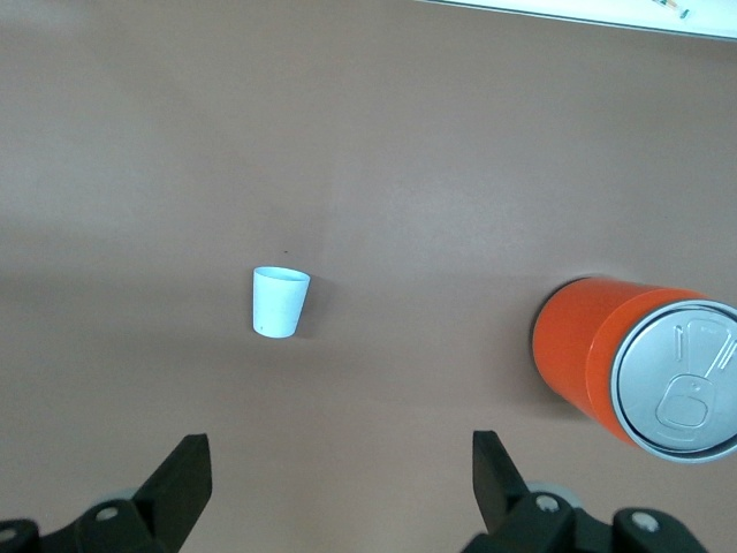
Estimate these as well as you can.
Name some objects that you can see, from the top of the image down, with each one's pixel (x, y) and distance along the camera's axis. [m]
light blue cup: [279, 293]; 0.576 m
orange tin can: [654, 365]; 0.439 m

